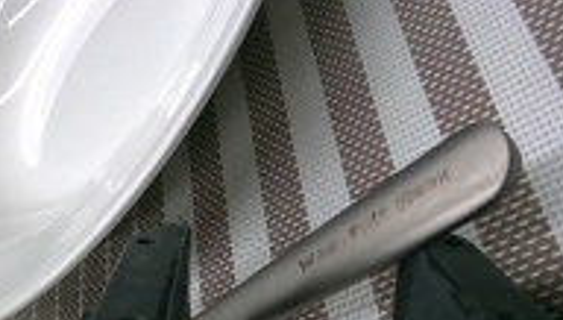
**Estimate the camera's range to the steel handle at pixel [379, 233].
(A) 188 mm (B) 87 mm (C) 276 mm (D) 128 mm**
B

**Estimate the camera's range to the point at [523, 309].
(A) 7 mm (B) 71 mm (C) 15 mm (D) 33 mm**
B

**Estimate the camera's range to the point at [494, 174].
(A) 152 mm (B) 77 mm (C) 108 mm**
B

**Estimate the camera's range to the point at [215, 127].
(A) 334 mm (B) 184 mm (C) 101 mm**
B

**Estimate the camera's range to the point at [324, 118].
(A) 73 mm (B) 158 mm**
B

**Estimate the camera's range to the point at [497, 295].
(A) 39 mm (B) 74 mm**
B

